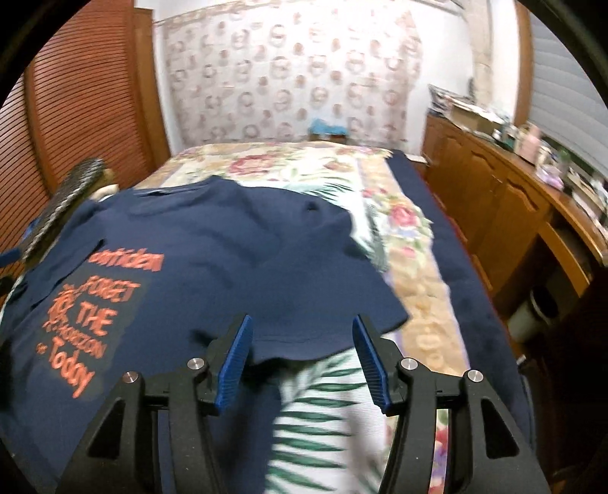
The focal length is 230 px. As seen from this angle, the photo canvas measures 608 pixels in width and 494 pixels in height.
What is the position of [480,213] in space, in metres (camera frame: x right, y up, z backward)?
(0.998, 0.258, -1.027)

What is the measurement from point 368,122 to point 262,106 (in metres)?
0.88

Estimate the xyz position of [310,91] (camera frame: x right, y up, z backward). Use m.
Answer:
(0.069, 1.343, -1.547)

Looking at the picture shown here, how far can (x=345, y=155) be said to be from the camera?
1108 mm

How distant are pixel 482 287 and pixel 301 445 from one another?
59.6 cm

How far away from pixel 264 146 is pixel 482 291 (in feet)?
4.14

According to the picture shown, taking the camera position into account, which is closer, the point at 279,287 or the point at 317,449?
the point at 317,449

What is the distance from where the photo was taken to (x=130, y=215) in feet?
1.05

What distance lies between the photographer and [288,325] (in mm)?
183

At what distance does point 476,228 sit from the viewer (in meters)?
1.08

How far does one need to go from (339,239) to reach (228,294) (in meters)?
0.13

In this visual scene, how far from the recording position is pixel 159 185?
92.3cm

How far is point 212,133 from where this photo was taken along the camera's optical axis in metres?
1.82

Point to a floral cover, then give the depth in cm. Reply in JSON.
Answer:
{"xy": [399, 227], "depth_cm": 65.5}

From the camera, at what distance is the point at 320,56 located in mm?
1327

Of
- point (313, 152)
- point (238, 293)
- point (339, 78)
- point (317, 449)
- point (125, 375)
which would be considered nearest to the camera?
point (125, 375)

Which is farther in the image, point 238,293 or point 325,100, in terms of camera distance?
point 325,100

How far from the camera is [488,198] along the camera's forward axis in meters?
0.95
